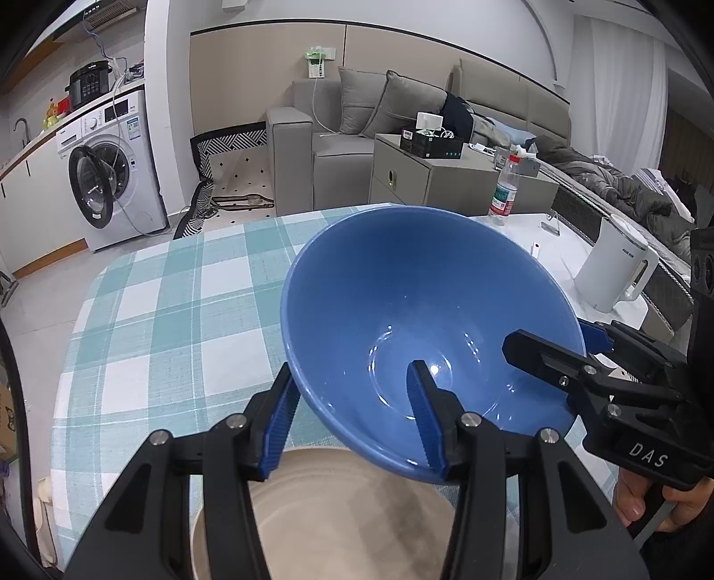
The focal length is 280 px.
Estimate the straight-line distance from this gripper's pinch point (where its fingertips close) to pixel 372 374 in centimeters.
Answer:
3.8

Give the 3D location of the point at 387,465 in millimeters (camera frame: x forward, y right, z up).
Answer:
(78, 11, -56)

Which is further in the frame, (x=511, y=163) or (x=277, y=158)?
(x=277, y=158)

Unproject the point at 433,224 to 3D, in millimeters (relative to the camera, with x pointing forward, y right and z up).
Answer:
(184, 55, 51)

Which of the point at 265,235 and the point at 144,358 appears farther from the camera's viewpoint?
the point at 265,235

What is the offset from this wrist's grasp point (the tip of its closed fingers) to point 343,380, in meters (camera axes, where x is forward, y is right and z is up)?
(0.012, -0.006, -0.010)

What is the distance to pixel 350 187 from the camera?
1285mm

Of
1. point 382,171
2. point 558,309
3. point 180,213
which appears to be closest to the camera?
point 558,309

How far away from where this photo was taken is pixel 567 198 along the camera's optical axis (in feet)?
3.687

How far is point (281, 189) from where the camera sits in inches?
47.33

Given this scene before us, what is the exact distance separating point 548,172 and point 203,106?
2230mm

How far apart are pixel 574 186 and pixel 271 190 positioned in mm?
1889

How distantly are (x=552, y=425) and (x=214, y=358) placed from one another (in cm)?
30.6

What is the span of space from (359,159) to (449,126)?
619 millimetres

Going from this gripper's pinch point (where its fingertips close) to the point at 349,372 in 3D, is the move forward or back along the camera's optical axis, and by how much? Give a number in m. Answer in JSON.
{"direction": "forward", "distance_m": 0.020}

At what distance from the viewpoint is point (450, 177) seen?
0.721 metres

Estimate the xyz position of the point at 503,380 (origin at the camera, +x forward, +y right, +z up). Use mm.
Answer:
(157, 99, -56)

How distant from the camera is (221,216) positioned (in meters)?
1.375

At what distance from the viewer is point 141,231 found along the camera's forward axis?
1.191 metres

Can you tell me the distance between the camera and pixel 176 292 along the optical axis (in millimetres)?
336

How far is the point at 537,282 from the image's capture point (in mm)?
157

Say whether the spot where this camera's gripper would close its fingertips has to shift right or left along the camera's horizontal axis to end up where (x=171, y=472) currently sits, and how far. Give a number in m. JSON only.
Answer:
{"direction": "left", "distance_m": 0.052}

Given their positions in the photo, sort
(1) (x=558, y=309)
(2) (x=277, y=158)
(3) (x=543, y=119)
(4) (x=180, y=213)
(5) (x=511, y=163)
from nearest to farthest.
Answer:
(1) (x=558, y=309)
(5) (x=511, y=163)
(2) (x=277, y=158)
(4) (x=180, y=213)
(3) (x=543, y=119)

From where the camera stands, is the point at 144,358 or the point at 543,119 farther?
the point at 543,119

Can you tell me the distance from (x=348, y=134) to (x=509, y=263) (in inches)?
65.45

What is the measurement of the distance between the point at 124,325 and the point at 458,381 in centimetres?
40.9

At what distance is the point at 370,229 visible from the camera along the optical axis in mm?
174
